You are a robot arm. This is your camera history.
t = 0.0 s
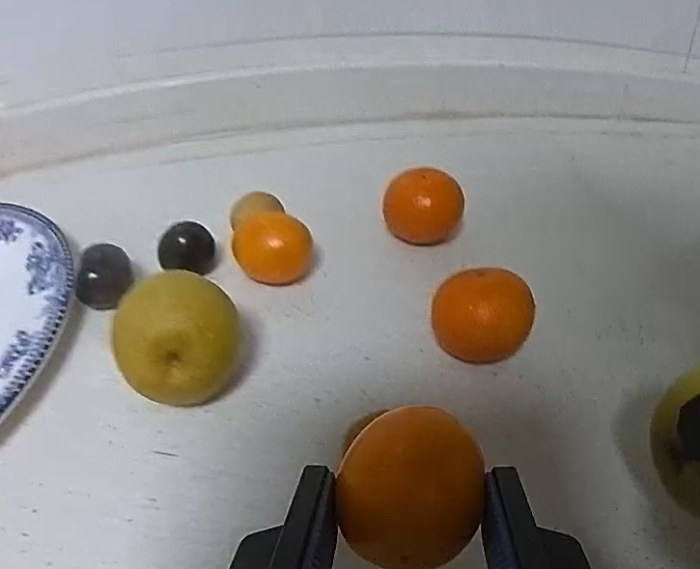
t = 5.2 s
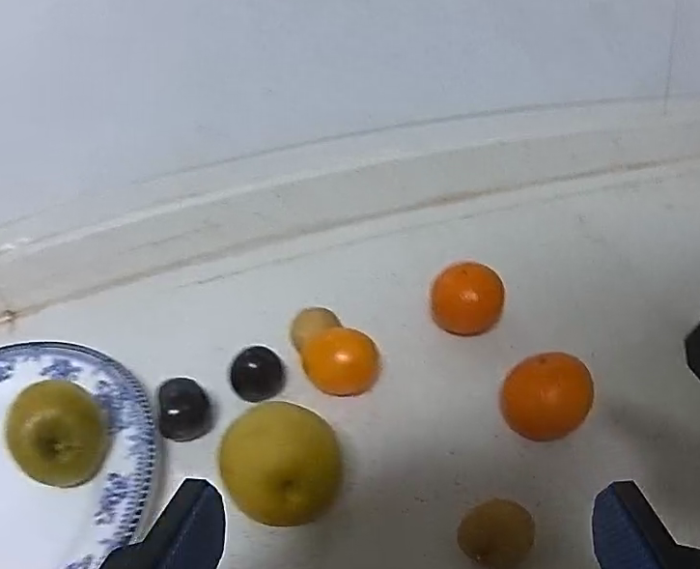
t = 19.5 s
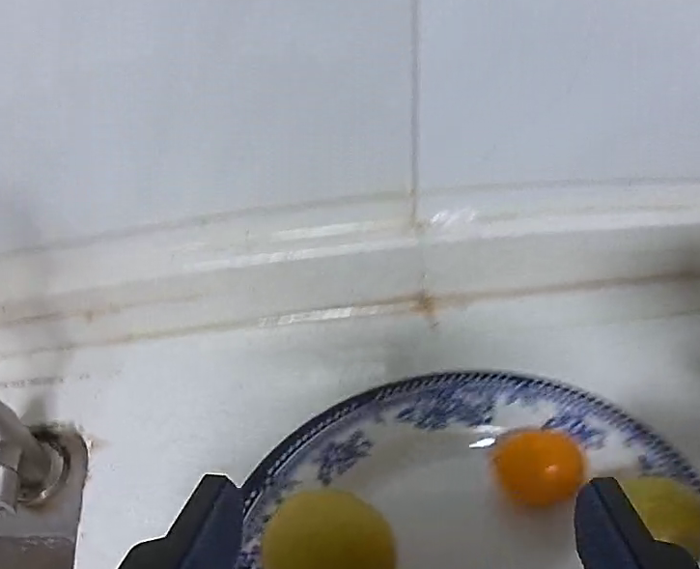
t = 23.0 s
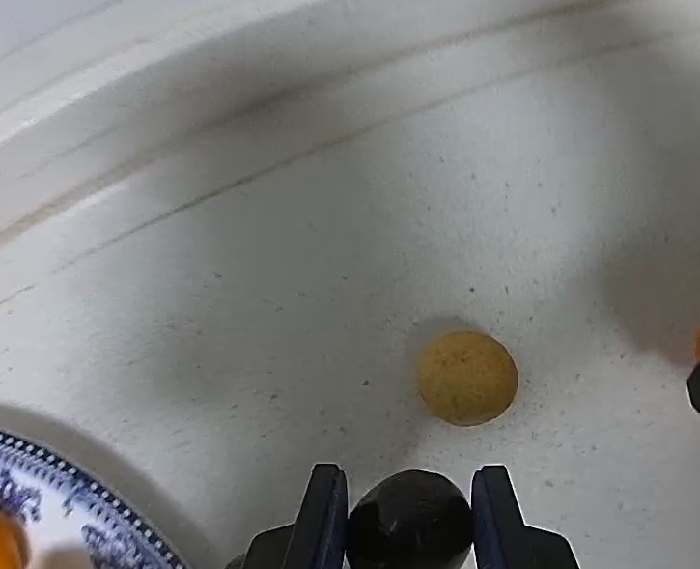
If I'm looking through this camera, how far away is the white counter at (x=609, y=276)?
0.192 m

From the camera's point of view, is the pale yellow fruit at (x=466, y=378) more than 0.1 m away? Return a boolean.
True

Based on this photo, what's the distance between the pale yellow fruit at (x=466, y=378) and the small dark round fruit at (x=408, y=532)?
0.056 m

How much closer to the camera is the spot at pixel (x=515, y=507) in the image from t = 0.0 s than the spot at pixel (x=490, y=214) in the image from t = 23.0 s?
0.107 m

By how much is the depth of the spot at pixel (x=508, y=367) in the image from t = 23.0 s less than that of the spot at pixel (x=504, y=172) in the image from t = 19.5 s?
0.131 m

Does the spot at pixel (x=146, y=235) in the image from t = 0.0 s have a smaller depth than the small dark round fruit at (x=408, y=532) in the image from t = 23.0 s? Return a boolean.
False

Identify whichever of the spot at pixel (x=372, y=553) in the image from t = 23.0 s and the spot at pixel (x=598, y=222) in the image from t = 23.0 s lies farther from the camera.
The spot at pixel (x=598, y=222) in the image from t = 23.0 s

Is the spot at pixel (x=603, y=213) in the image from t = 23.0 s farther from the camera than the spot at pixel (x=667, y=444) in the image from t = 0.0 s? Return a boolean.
True

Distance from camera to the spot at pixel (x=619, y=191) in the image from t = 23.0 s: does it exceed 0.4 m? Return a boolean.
False

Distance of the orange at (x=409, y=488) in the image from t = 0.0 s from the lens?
0.105 m

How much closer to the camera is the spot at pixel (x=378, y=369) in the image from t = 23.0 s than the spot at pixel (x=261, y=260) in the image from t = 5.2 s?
0.228 m

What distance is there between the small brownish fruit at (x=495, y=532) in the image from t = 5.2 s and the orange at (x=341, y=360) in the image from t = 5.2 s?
0.114 m

